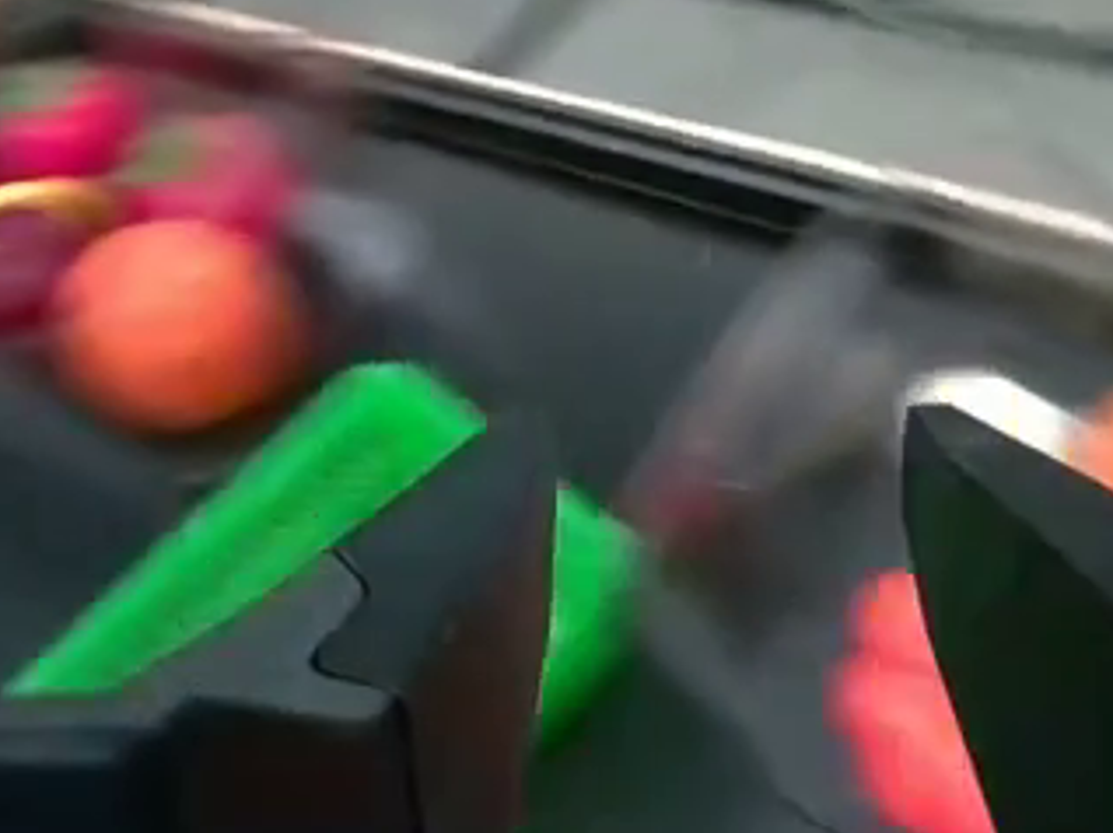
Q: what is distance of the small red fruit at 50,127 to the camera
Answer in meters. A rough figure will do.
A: Close to 0.48 m.
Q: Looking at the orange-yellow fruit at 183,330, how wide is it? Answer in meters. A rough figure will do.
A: That'd be about 0.09 m.
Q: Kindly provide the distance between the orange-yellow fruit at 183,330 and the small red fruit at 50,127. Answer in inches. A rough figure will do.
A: Looks like 6 in.
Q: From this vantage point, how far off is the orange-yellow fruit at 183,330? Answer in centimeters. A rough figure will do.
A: Depth: 39 cm.
